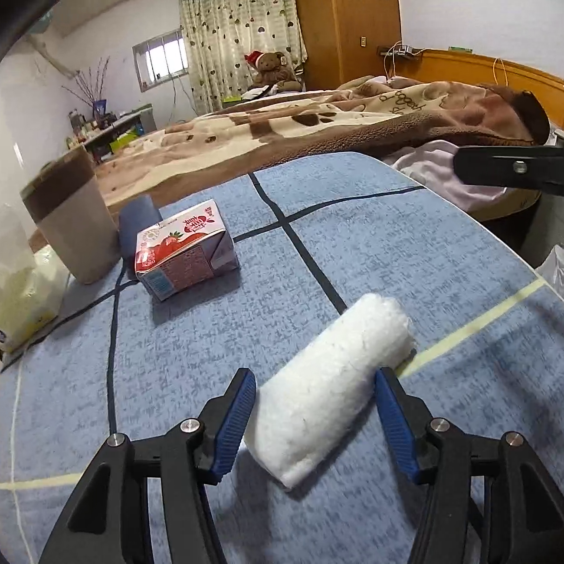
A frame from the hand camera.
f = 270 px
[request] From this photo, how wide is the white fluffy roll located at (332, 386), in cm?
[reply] roughly 3.9 cm
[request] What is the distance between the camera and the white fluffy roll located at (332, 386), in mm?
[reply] roughly 105 mm
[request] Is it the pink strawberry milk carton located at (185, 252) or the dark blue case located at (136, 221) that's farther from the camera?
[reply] the dark blue case
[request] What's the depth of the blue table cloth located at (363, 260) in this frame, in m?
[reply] roughly 0.182 m
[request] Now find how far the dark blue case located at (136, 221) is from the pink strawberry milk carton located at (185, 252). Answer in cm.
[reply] roughly 13.0 cm
